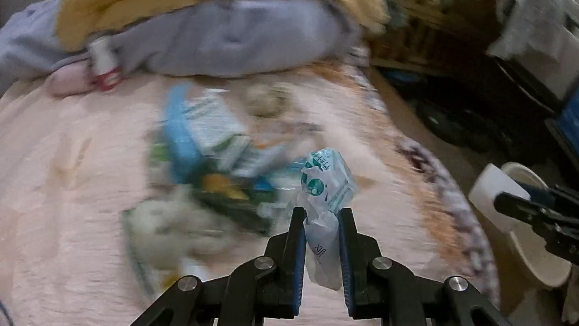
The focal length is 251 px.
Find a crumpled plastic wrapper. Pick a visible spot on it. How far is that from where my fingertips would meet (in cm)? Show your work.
Where the fingertips would meet: pixel (321, 221), depth ≈ 13.1 cm
Crumpled plastic wrapper: pixel (326, 211), depth ≈ 11.4 cm
Ahead = object depth - fingertip depth = 11.4 - 13.1 = -1.7 cm
Right of the fingertips ≈ 0.3 cm
Down from the fingertips ≈ -0.9 cm
Distance = √(ahead² + right² + down²) = √((-1.7)² + 0.3² + (-0.9)²) = 1.9 cm
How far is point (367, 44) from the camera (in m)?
1.005
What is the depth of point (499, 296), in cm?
21.7
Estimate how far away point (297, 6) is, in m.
0.329
